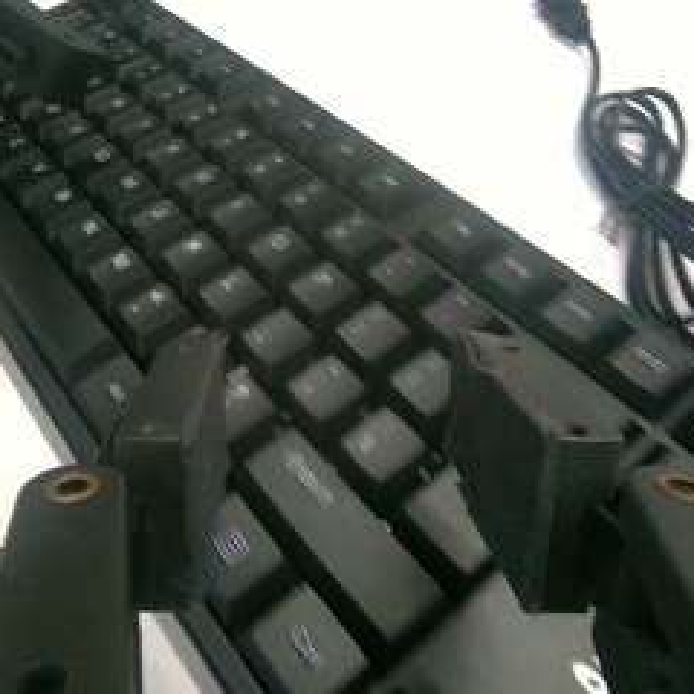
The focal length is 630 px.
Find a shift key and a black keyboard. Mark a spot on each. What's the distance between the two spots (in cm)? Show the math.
Shift key: pixel (380, 591), depth: about 11.7 cm
Black keyboard: pixel (169, 209), depth: about 18.4 cm
Difference in the image plane: about 10.0 cm
Depth difference = 18.4 - 11.7 = 6.7 cm
Distance = sqrt(difference in the image plane^2 + depth difference^2) = sqrt(10.0^2 + 6.7^2) = 12.0 cm
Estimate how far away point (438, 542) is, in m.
0.121
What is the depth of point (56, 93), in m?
0.184
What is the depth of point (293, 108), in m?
0.213
